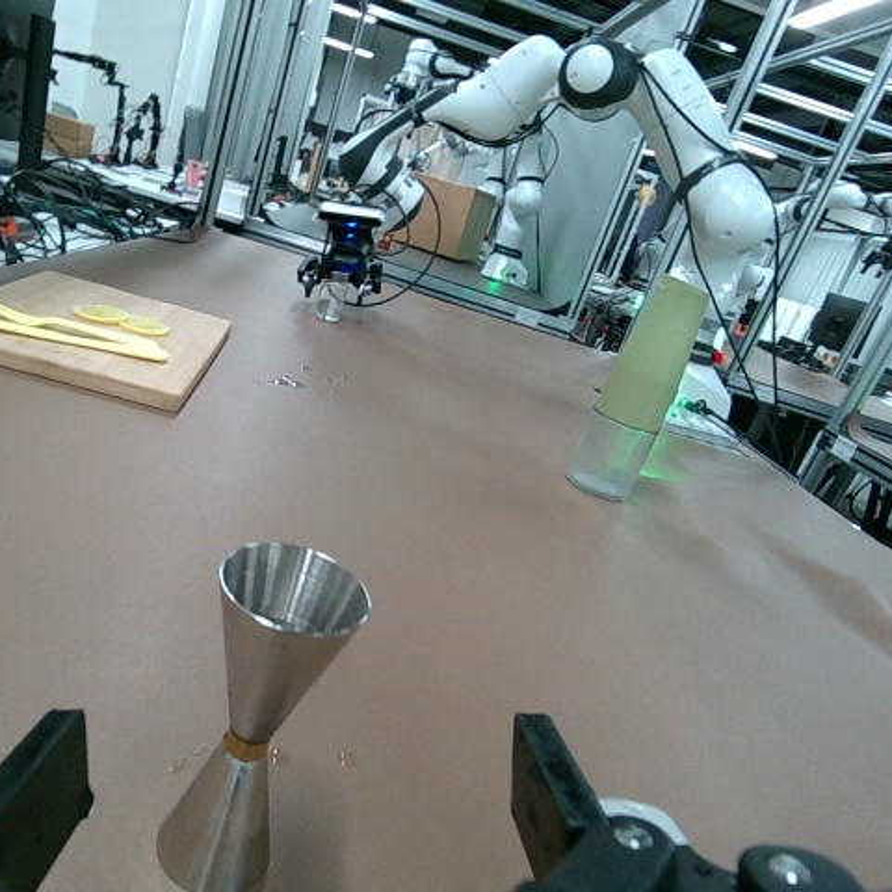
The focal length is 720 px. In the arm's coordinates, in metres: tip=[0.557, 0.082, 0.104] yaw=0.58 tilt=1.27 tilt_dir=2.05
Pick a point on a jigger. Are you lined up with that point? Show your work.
Jigger: pixel (294, 604)
Where the gripper would land if lowered vertically: below the image
Error right in the image ≈ -0.002 m
Error up in the image ≈ 0.070 m
Image right, in the arm's axes = (cos(yaw), sin(yaw)) = (cos(0.58), sin(0.58)) = (0.836, 0.548)
Image up, in the arm's axes = (-sin(yaw), cos(yaw)) = (-0.548, 0.836)
Move = error right * image right + error up * image up = -0.002 * (0.836, 0.548) + 0.070 * (-0.548, 0.836) = (-0.040, 0.057) m
New position = tip + move = (0.557, 0.082) + (-0.040, 0.057) = (0.517, 0.139) m
Distance to move = sqrt((-0.040)^2 + 0.057^2) = 0.070 m
Lined up (within 0.02 m)? 0.070 >= 0.02, so no
